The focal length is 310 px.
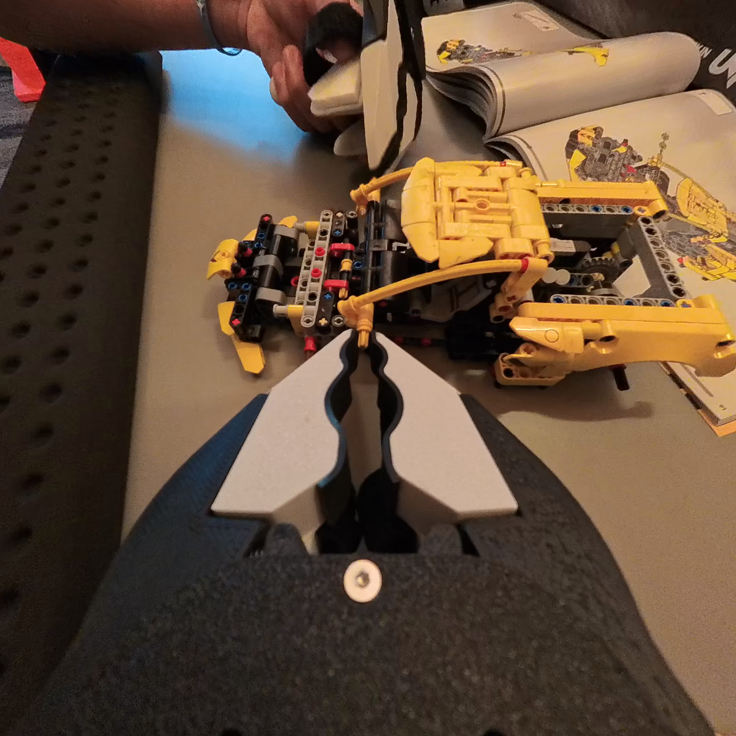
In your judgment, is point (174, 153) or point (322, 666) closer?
point (322, 666)

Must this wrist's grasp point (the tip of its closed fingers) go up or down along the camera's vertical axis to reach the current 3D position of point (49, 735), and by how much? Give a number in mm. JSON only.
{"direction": "down", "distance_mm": 61}

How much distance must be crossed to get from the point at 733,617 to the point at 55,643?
10.42 inches

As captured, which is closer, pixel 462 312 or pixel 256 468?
pixel 256 468

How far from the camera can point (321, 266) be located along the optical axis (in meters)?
0.177

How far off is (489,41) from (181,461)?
51.0 cm

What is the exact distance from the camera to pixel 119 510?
0.145 meters

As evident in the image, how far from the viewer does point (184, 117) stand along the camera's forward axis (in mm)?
292

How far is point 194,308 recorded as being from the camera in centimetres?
19.8

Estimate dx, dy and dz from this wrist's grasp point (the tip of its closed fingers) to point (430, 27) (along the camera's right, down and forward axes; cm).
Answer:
(7.5, -38.7, 21.3)

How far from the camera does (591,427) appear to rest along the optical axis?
0.161 metres

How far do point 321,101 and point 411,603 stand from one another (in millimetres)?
254

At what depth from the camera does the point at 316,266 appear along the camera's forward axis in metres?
0.177

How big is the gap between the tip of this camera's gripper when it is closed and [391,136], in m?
0.128

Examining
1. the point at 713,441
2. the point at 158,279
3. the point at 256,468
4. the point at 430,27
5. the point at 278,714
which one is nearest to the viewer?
the point at 278,714

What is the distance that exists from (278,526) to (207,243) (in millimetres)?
224

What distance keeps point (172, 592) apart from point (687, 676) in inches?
7.41

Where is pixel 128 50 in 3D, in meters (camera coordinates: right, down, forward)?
(-0.224, -0.298, 0.289)

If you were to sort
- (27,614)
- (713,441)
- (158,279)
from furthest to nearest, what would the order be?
(158,279), (713,441), (27,614)

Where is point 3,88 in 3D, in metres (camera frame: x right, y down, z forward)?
(-1.935, -1.485, 1.640)

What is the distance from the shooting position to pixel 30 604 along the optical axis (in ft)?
0.380

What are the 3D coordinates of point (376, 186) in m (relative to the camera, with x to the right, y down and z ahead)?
(0.005, -0.101, 0.171)

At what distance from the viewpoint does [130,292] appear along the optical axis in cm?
19.3

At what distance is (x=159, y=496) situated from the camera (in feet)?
0.220

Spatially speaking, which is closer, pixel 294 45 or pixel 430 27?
pixel 294 45

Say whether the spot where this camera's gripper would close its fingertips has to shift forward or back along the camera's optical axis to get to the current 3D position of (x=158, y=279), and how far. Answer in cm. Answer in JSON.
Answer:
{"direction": "forward", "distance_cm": 5.6}

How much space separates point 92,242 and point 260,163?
0.141 m
